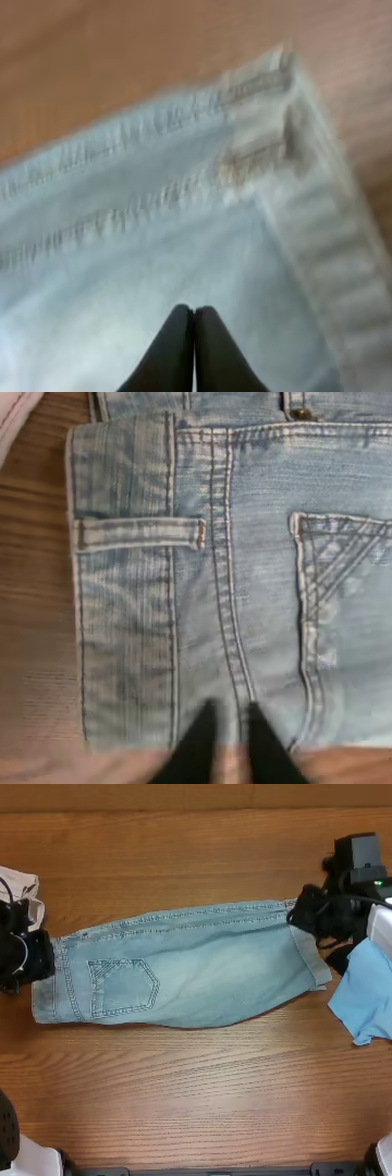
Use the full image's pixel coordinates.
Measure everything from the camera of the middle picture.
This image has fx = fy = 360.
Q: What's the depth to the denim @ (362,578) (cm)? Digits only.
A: 22.2
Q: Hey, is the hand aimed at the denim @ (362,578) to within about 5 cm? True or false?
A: false
